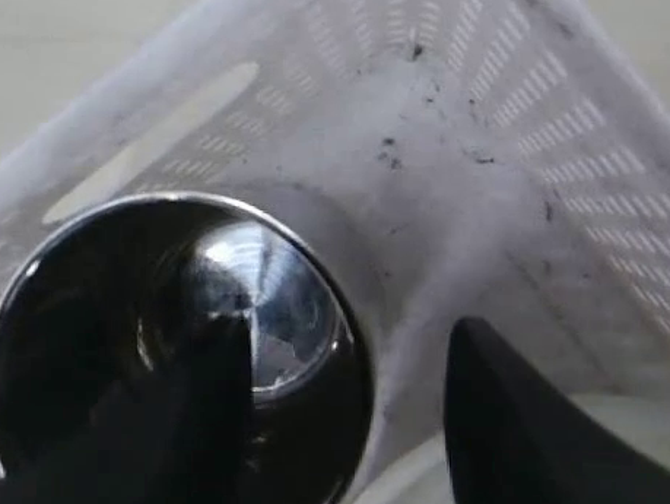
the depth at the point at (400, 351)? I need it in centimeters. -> Estimated at 19.7 centimeters.
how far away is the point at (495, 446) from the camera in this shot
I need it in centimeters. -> About 9.2 centimeters from the camera.
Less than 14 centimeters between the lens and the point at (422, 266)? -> no
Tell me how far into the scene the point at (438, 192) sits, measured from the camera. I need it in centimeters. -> 19.0 centimeters or so.
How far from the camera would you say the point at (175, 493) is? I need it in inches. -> The point at (175, 493) sits about 3.1 inches away.
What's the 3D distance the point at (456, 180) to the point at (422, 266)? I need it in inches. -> Around 1.0 inches.
